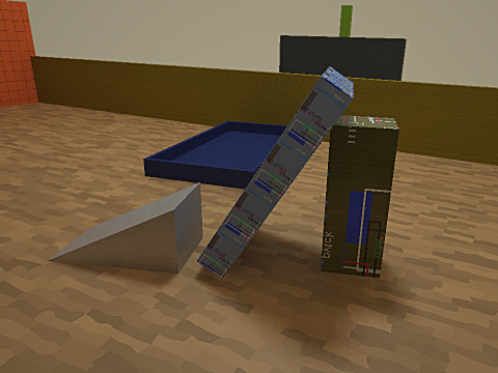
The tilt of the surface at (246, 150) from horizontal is 0°.
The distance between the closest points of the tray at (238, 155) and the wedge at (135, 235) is 0.168 m.
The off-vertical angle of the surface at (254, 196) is 0°.
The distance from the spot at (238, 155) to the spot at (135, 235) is 0.404 m.
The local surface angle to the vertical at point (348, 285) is 90°.
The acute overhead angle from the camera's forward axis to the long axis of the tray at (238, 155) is 21°.
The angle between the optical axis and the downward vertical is 69°.
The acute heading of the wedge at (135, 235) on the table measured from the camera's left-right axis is 12°.
